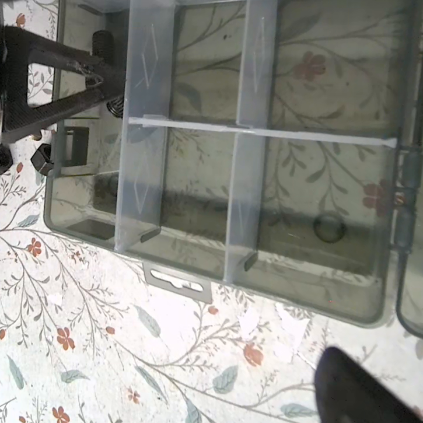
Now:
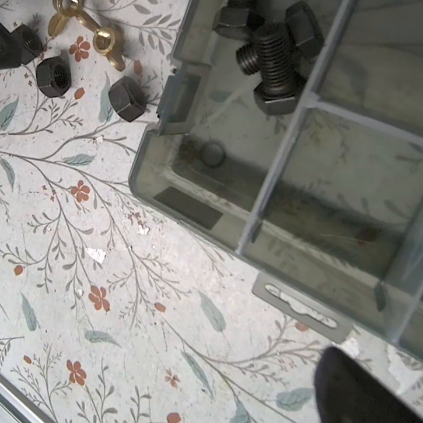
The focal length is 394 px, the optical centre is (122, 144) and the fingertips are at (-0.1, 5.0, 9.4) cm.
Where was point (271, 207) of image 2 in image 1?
[165, 214]
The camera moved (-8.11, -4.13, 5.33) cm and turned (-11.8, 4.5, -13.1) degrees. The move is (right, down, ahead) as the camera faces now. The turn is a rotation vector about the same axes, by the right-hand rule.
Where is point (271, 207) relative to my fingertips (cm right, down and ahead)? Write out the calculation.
Match in image 1: (165, 214)
Lens distortion: small
With the camera's turn undone = (165, 214) rotated by (11.8, -4.5, 13.1) degrees = (126, 137)
Disparity in x = 126 − 271 = -145 px
Pixels from centre = 126 − 122 = 4 px
Depth = (focal length × move right − pixels from centre × move ahead) ÷ disparity = (394 × (-8.11) − 4 × 5.33) ÷ (-145) = (-3195.34 − 21.32) ÷ (-145) = -3216.66 ÷ (-145) = 22.2 cm
Right of the camera = (x − centre x) × depth ÷ focal length = (271 − 122) × 22.2 ÷ 394 = 8.4 cm
Down from the camera = (y − centre y) × depth ÷ focal length = (207 − 144) × 22.2 ÷ 394 = 3.5 cm
From the fingertips = (right, down, depth) − fingertips = (8.4, 3.5, 22.2) − (-0.1, 5.0, 9.4) = (8.5, -1.5, 12.8) cm
Between the fingers? no
